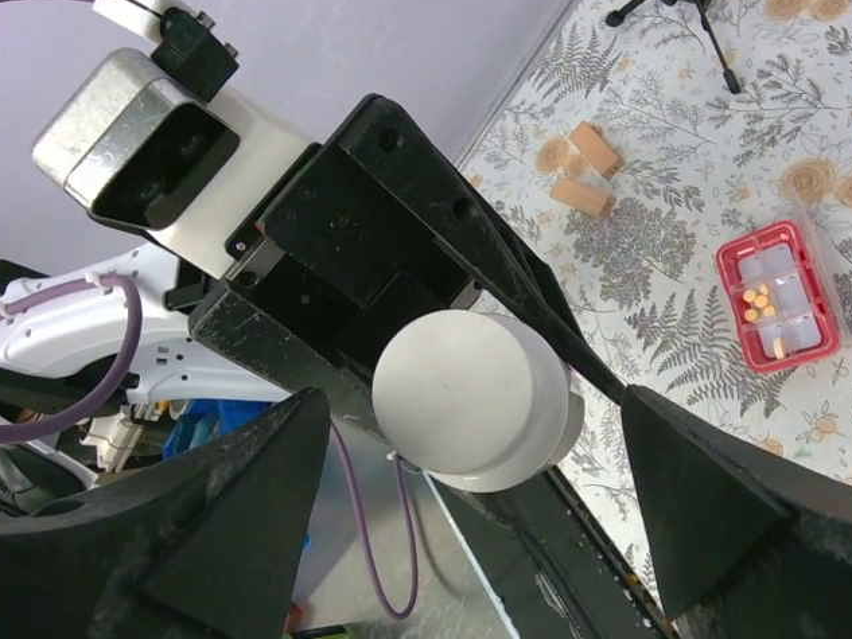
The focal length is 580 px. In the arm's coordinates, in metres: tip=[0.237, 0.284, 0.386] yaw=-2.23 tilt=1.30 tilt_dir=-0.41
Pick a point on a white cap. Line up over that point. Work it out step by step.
White cap: at (478, 409)
Going straight down, the gripper lands at: (474, 394)
Gap right in the picture ≈ 0.008 m
Gap up in the picture ≈ -0.006 m
Picture right, in the arm's axes = (cos(yaw), sin(yaw)) = (cos(-2.23), sin(-2.23)) = (-0.612, -0.790)
Picture up, in the arm's axes = (-sin(yaw), cos(yaw)) = (0.790, -0.612)
Move = gap right * picture right + gap up * picture up = 0.008 * (-0.612, -0.790) + (-0.006) * (0.790, -0.612) = (-0.010, -0.003) m
Target = tip + move = (0.237, 0.284) + (-0.010, -0.003) = (0.227, 0.281) m
Length of the move = sqrt((-0.010)^2 + (-0.003)^2) = 0.010 m
Already lined up (within 0.02 m)? 0.010 < 0.02, so yes
